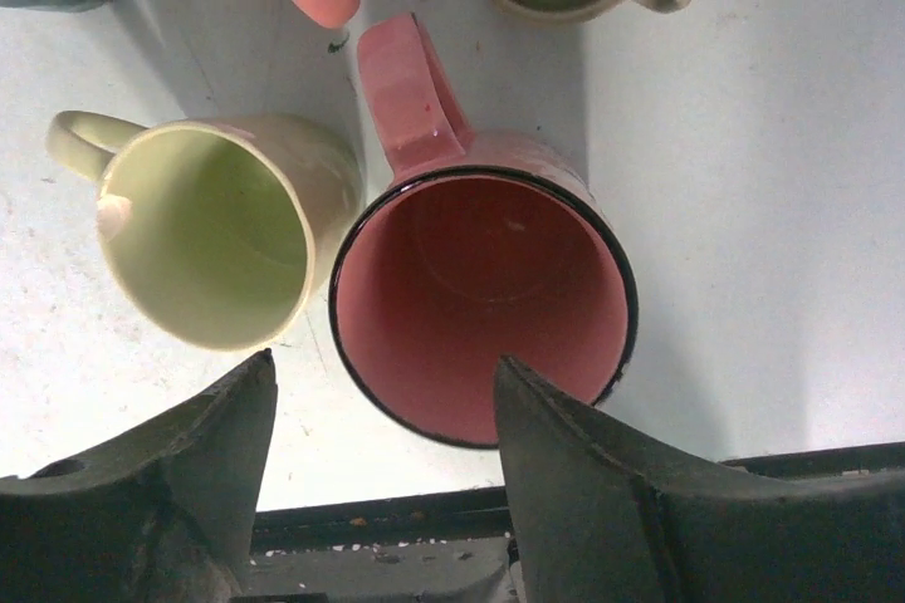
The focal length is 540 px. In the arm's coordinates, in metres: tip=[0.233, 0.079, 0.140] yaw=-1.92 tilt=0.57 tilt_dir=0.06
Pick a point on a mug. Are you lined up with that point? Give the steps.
Mug: at (230, 197)
Going straight down, the gripper lands at: (447, 245)
Gap right in the picture ≈ -0.110 m
Gap up in the picture ≈ 0.018 m
Picture right, in the arm's axes = (cos(yaw), sin(yaw)) = (cos(-1.92), sin(-1.92)) = (-0.342, -0.940)
Picture up, in the arm's axes = (-sin(yaw), cos(yaw)) = (0.940, -0.342)
Move = gap right × picture right + gap up × picture up = -0.110 × (-0.342, -0.940) + 0.018 × (0.940, -0.342) = (0.055, 0.097) m
Target = tip + move = (0.233, 0.079) + (0.055, 0.097) = (0.288, 0.176) m
Distance to move = √(0.055² + 0.097²) = 0.112 m
Lined up (within 0.02 m)? 0.112 ≥ 0.02, so no
